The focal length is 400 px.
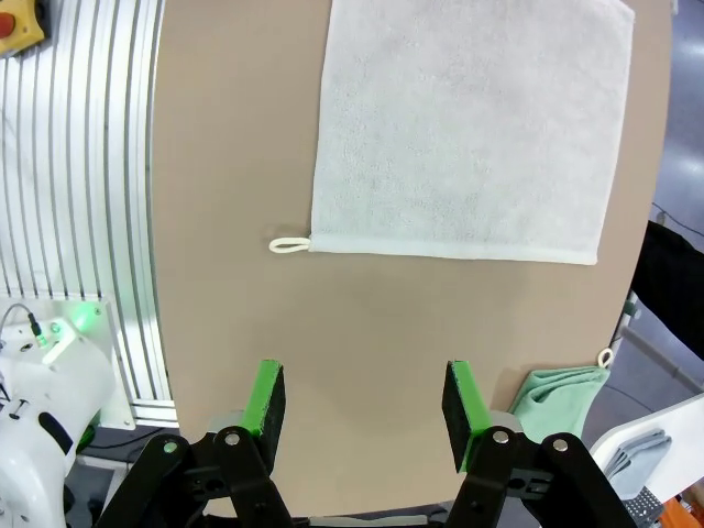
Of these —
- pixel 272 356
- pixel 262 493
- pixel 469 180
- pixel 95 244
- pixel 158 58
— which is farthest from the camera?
pixel 95 244

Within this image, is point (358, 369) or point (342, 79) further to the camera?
point (358, 369)

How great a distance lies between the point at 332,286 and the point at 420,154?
0.499 ft

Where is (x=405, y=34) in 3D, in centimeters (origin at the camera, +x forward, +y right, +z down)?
(31.4, 4.6, -21.1)

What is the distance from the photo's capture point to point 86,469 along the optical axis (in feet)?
4.752

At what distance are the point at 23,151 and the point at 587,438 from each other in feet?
9.328

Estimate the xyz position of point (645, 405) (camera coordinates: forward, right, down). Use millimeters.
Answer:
(2001, 1891, 877)

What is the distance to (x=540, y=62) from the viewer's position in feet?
1.114

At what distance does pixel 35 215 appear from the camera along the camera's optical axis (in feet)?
1.396

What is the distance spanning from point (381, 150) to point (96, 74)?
37.3 cm

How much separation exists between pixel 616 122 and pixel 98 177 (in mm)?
642

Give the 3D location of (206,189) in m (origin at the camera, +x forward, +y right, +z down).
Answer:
(0.335, -0.131, -0.072)

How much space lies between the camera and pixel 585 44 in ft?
1.108

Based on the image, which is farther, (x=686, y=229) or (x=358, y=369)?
(x=686, y=229)

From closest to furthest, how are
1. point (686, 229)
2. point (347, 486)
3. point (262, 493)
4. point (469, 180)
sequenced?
point (262, 493), point (469, 180), point (347, 486), point (686, 229)

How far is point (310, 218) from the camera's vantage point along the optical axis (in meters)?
0.363

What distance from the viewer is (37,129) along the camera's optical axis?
38.6 centimetres

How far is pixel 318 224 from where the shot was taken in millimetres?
366

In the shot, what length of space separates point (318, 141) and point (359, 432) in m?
0.343

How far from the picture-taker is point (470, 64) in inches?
13.09

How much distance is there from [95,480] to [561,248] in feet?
6.935

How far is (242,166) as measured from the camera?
13.16 inches

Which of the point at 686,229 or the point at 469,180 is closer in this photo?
the point at 469,180
